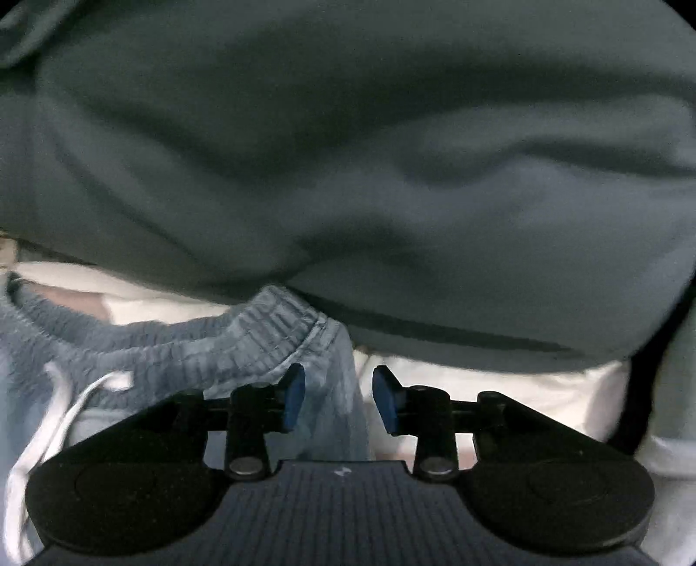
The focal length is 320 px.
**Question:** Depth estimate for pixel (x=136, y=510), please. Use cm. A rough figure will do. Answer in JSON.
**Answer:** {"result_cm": 4}

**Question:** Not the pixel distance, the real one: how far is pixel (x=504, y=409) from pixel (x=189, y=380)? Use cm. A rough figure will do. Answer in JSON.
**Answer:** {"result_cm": 15}

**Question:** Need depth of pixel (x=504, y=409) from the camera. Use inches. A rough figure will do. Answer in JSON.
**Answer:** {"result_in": 3}

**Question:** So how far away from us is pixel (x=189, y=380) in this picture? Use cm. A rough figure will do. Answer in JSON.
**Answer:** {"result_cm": 15}

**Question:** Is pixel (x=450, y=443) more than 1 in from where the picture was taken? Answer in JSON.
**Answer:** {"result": true}

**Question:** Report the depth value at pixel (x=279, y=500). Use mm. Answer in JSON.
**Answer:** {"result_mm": 47}

